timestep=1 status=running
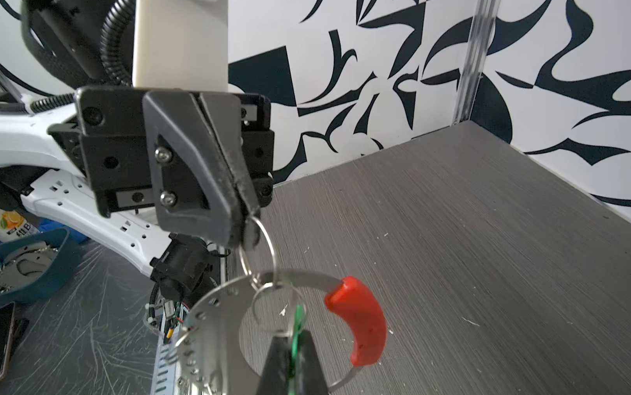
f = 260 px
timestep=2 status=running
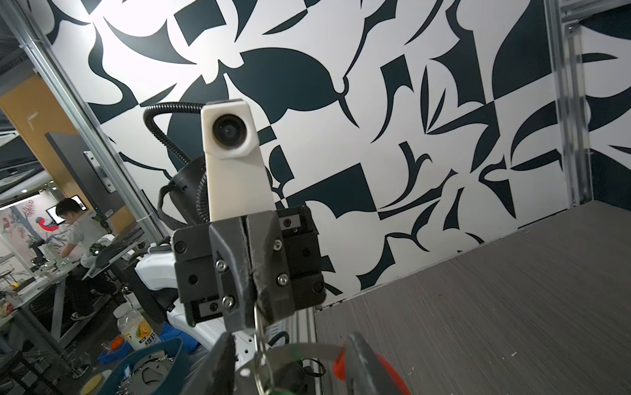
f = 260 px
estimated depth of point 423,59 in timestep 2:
0.60 m
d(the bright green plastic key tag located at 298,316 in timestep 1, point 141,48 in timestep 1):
0.13 m
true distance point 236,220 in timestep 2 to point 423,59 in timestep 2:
0.61 m
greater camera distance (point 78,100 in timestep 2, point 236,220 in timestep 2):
point 78,100 in timestep 2
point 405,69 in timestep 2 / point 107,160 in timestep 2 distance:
0.72 m
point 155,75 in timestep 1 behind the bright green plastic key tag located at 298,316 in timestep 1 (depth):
0.03 m
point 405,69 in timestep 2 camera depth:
0.61 m
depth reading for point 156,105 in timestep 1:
0.11 m
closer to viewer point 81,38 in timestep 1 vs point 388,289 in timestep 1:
point 81,38 in timestep 1
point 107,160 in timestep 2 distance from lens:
0.59 m
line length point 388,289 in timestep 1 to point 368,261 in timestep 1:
0.06 m
